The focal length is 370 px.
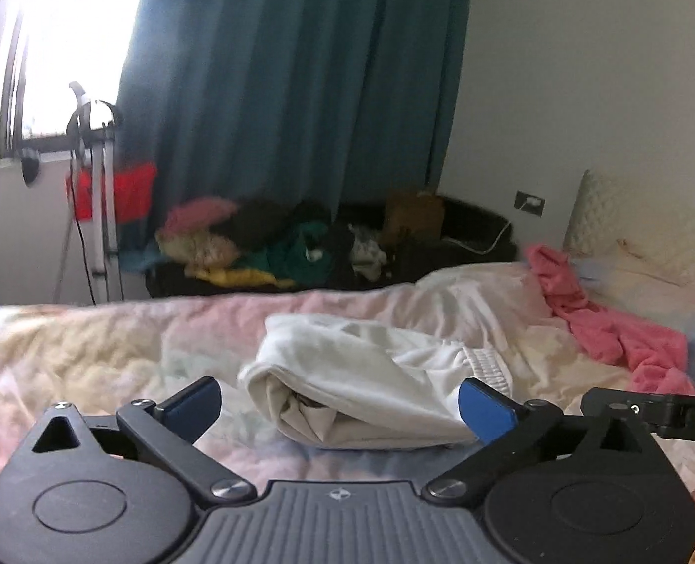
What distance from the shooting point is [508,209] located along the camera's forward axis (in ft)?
5.718

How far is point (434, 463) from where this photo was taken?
18.13 inches

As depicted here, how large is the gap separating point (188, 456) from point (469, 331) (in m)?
0.781

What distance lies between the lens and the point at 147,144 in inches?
51.96

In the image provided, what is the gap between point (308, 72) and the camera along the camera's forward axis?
1.521 m

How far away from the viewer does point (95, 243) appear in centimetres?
98.0

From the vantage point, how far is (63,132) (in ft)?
4.107

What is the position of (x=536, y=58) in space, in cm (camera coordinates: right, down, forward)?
(94.5, -111.9, 143.4)

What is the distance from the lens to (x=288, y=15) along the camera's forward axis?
53.15 inches

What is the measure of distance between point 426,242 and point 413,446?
115.9 centimetres

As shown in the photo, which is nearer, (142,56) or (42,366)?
(42,366)

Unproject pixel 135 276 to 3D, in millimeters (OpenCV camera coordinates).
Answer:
(-810, -27, 1264)

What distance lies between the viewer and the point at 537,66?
144.5 centimetres

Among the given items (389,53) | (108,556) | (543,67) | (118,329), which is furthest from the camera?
(389,53)

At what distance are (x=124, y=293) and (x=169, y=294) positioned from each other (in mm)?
244

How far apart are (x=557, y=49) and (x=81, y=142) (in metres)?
1.974

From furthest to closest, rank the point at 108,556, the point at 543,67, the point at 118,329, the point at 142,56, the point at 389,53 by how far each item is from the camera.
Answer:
the point at 389,53 > the point at 543,67 > the point at 142,56 > the point at 118,329 > the point at 108,556

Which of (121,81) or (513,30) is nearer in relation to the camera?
(121,81)

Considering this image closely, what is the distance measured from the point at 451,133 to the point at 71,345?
210.7cm

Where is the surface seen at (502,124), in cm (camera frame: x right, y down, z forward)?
(81.0, -82.8, 170.3)

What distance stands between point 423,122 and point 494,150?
0.423 meters

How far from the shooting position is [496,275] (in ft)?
3.152

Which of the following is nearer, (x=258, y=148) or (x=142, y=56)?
(x=142, y=56)
